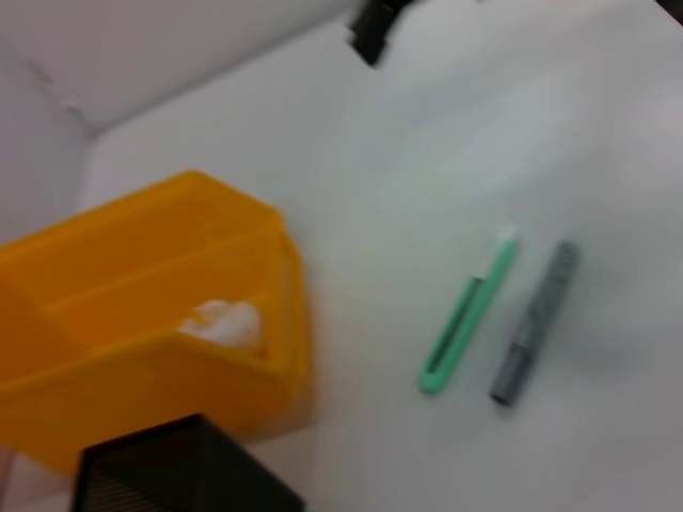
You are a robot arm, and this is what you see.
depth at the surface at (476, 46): 59.0 cm
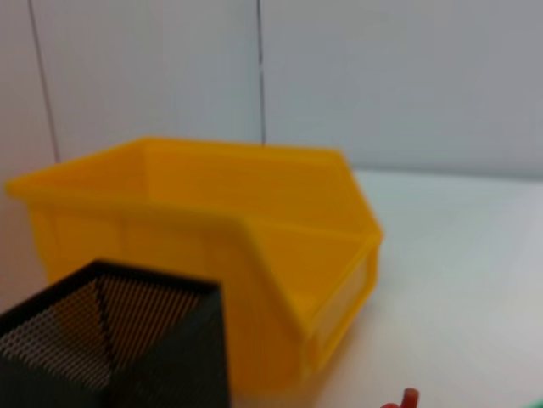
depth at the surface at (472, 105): 66.6 cm
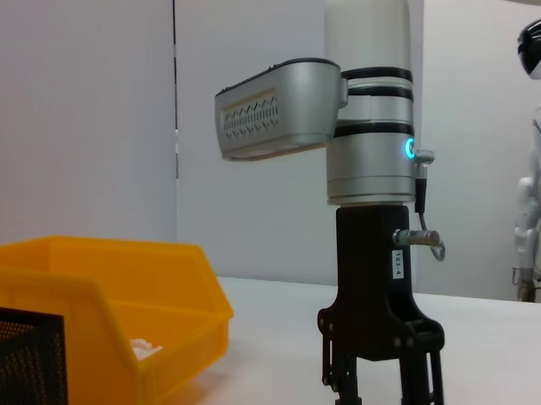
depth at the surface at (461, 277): 218.2 cm
